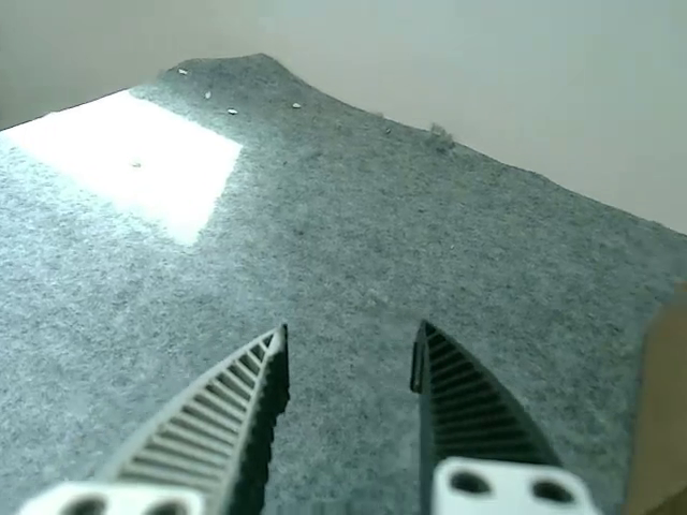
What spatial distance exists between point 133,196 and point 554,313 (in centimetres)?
26.5

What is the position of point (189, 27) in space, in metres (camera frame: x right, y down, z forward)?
(-0.162, -0.248, 0.515)

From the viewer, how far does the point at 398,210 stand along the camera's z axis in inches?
12.94

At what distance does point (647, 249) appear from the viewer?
12.92 inches

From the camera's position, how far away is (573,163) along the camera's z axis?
37.2 cm

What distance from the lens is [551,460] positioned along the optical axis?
8.0 cm

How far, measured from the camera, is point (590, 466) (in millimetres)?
216

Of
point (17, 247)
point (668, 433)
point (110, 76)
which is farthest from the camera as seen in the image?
point (110, 76)

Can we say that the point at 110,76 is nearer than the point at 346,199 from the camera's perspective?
No

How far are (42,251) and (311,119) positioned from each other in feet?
0.738

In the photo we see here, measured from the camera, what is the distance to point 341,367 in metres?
0.237

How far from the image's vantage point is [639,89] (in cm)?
33.5

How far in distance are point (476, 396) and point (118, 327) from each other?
19.6 centimetres

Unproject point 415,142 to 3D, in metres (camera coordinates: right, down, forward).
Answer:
(0.061, -0.098, 0.397)

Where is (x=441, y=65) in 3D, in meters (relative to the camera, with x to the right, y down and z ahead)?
(0.080, -0.157, 0.390)

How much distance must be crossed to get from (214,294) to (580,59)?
0.299 metres

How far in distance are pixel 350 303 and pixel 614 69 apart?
252mm

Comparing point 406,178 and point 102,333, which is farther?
point 406,178

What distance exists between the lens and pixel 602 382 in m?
0.248

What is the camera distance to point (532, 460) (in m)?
0.081

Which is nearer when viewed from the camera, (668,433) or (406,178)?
(668,433)

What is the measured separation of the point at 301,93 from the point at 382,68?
7.5 centimetres

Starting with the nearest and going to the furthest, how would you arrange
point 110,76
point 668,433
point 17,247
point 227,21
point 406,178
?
point 668,433 < point 17,247 < point 406,178 < point 227,21 < point 110,76
